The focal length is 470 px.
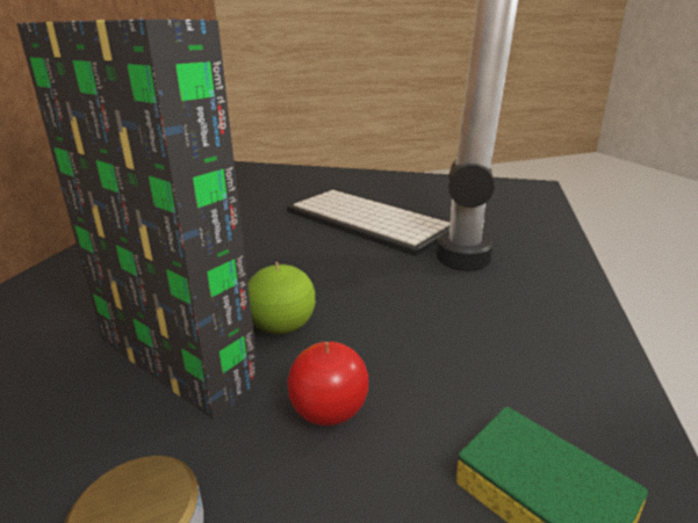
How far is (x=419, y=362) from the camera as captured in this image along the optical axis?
50.9cm

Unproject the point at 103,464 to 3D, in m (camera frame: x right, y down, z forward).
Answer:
(-0.203, 0.168, 0.402)

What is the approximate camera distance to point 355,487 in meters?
0.379

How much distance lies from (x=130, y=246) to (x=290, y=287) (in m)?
0.171

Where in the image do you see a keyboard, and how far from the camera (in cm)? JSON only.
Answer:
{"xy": [373, 220], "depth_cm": 82.1}

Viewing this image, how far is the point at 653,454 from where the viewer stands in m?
0.400

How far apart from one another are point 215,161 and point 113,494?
247 millimetres

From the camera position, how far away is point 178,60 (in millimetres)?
311

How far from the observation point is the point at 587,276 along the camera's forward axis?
66.8 centimetres

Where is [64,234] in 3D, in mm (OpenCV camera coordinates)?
(-466, -45, 769)

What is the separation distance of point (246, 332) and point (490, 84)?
1.390 feet

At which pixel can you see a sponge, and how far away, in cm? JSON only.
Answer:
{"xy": [552, 493], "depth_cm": 33.5}

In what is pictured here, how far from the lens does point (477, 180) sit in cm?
62.5

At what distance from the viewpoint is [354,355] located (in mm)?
427

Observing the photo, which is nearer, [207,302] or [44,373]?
[207,302]

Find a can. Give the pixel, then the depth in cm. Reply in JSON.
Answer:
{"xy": [135, 521], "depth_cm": 32.0}

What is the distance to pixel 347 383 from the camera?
0.403m

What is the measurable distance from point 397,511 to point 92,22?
42.1 centimetres

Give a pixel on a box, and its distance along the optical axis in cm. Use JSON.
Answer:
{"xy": [152, 195], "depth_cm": 36.0}
